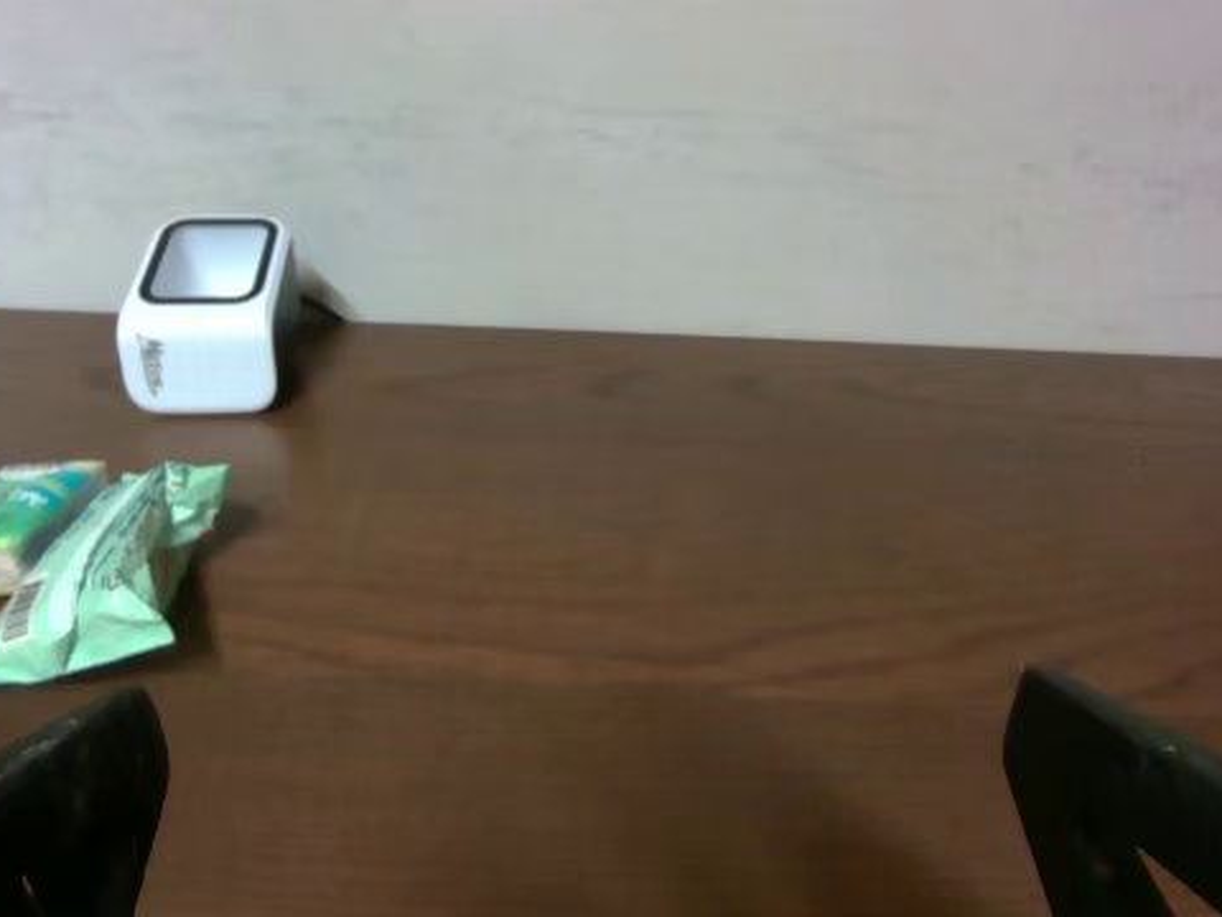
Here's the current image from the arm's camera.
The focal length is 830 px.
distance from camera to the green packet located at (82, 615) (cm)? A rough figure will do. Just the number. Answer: 30
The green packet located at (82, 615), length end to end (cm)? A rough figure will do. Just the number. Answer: 11
